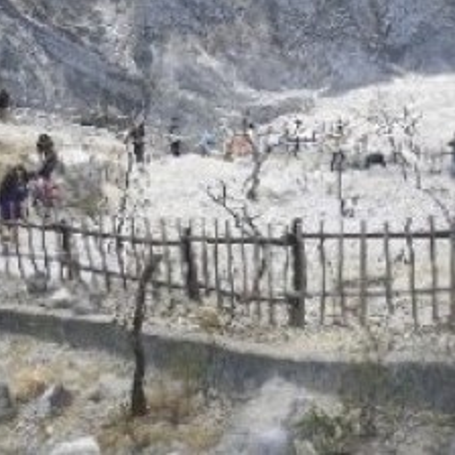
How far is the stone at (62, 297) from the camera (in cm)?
1116.4
